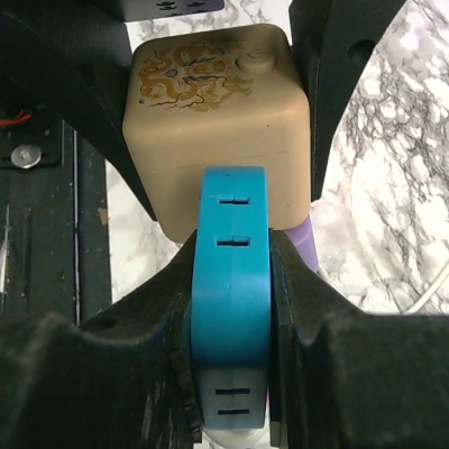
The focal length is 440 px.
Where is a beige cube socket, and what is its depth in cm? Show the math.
Pixel: (217, 98)
Opposite edges: (128, 145), (309, 121)
Size in the image = √((309 − 128)² + (145 − 121)²) = 183 px
Actual size ≈ 5.4 cm
Depth = focal length × actual size / size in the image = 440 × 5.4 / 183 = 13.0 cm
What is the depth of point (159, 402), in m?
0.06
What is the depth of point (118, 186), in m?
0.47
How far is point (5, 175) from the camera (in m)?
0.46
